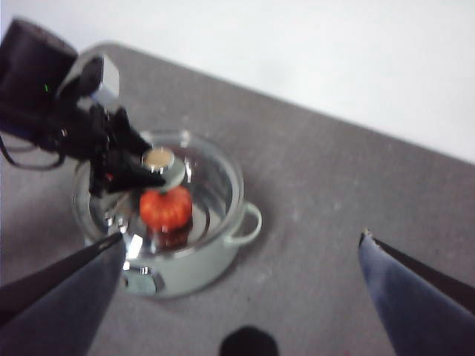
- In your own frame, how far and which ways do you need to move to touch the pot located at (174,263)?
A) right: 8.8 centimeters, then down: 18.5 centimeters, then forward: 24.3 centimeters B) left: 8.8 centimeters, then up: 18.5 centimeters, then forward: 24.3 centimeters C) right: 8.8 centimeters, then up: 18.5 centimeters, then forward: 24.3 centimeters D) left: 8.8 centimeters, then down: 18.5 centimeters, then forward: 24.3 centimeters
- D
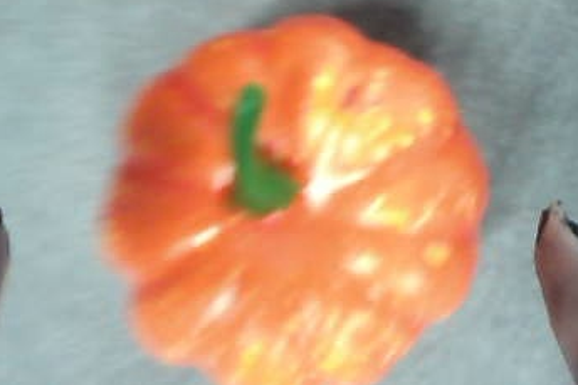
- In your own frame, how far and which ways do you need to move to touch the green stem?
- left: 0.2 centimeters, then up: 0.1 centimeters, then forward: 1.3 centimeters
